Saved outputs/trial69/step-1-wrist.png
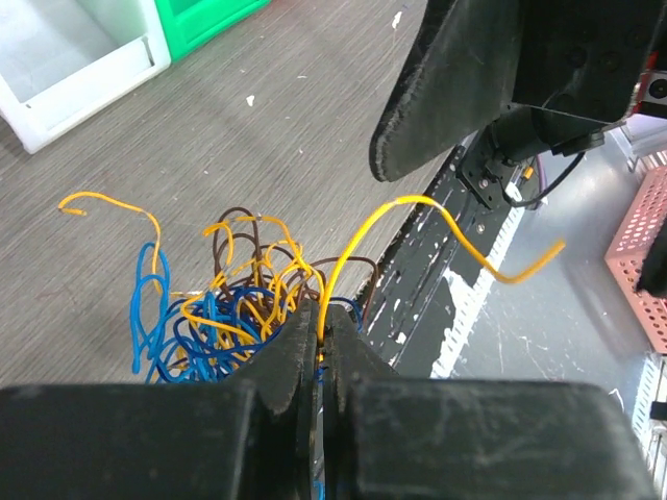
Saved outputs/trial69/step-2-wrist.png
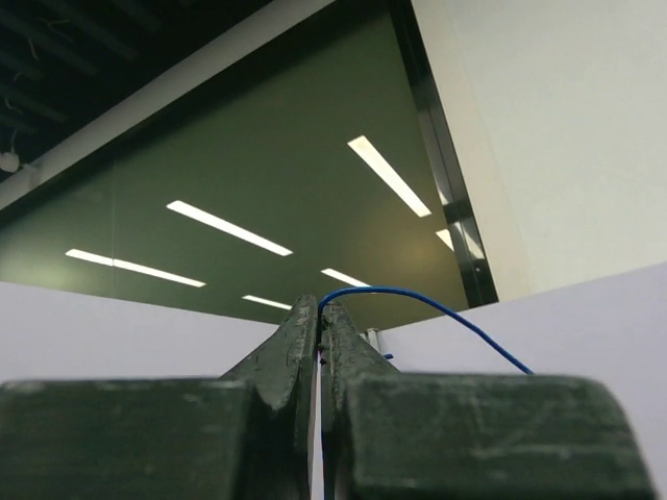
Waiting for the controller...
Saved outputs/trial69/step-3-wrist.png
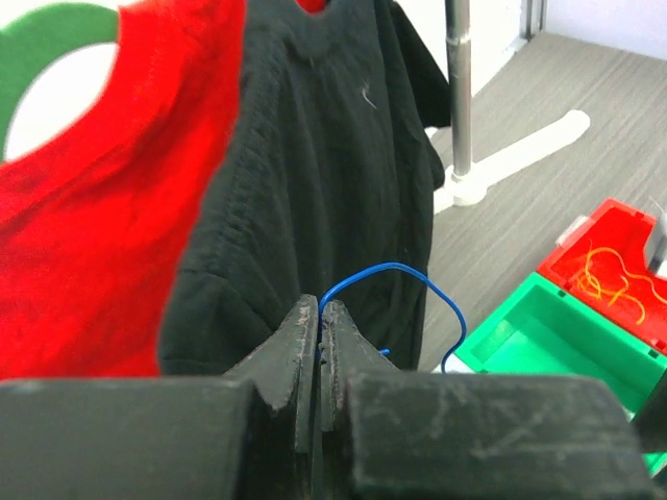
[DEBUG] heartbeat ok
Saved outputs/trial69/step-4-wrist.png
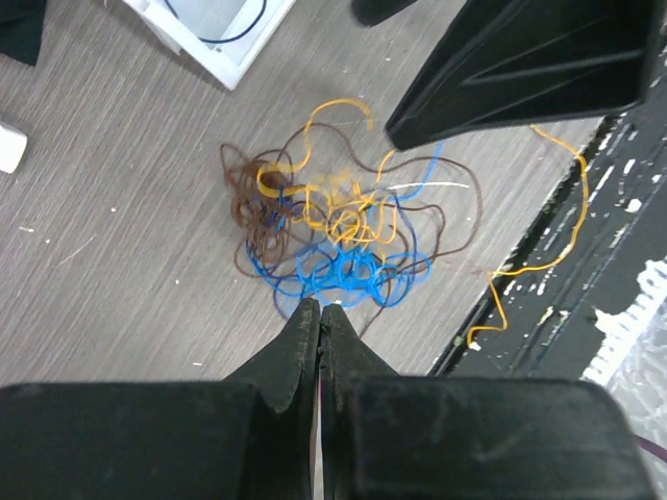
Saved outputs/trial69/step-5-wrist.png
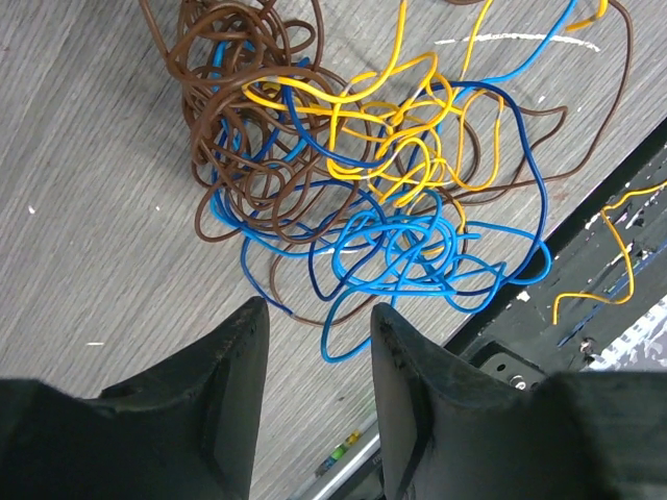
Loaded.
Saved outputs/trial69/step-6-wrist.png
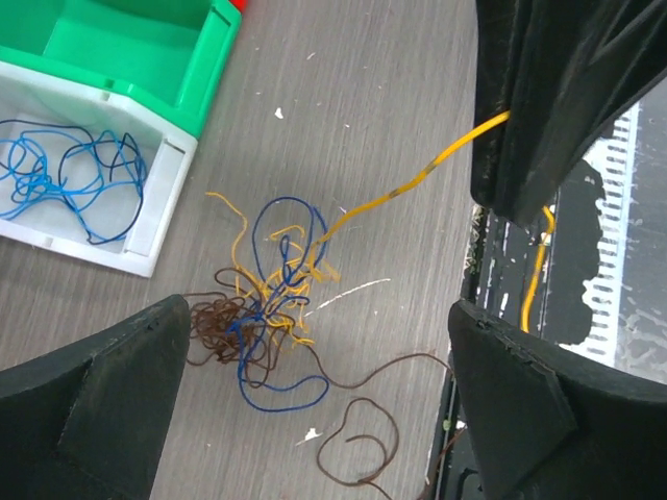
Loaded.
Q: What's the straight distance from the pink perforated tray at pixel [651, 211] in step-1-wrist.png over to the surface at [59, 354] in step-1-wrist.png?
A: 78.3 cm
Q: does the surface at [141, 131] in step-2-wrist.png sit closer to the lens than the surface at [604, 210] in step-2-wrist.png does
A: No
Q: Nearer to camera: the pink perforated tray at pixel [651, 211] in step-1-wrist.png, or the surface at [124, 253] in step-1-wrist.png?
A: The surface at [124, 253] in step-1-wrist.png
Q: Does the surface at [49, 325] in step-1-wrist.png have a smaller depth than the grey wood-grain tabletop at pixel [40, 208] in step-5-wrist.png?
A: No
